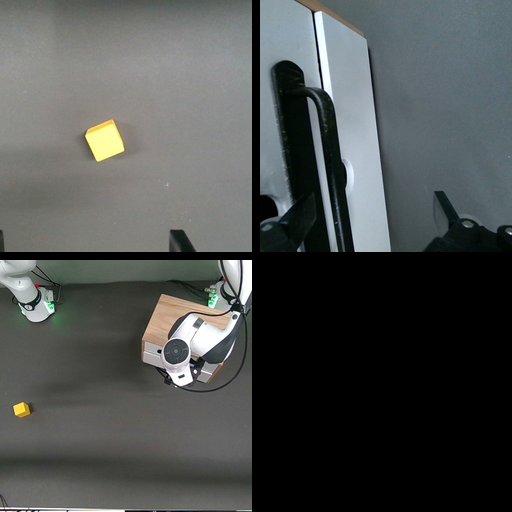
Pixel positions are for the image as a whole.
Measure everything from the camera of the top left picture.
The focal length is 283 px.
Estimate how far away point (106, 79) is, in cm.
48.9
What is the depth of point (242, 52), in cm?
47.4
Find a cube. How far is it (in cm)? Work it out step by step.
Pixel: (105, 141)
Opposite edges: (88, 147), (120, 134)
Size in the image = √((120 − 88)² + (147 − 134)²) = 35 px
True size ≈ 5.6 cm
Depth = focal length × true size ÷ size in the image = 283 × 5.6 ÷ 35 = 45.3 cm
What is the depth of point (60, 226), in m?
0.56
